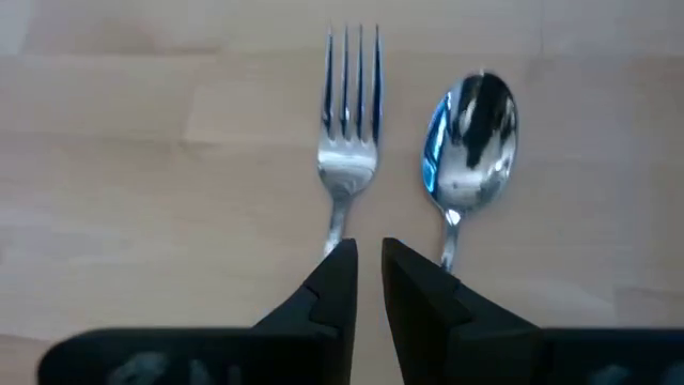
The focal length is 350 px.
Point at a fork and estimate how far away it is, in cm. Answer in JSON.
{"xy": [347, 143], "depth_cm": 15.5}
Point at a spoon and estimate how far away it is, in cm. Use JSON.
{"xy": [471, 142], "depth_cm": 13.5}
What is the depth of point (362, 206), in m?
0.15
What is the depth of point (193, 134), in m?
0.17
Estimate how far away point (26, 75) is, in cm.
19.6
